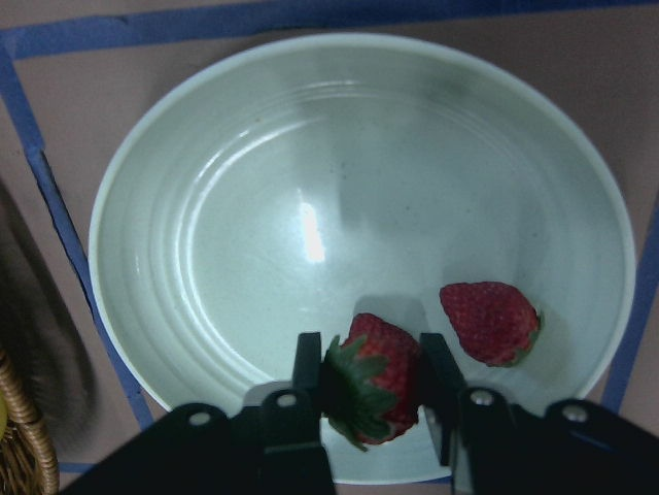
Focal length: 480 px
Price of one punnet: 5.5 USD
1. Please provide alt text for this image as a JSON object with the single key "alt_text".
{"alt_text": "A black gripper holds a strawberry over a pale green dish that contains another strawberry."}
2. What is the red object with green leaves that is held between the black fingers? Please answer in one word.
Strawberry
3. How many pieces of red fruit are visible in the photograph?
Two pieces
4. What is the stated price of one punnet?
The stated price of one punnet is 5.5 USD.
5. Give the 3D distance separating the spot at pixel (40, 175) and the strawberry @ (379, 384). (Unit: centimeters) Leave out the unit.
15.6
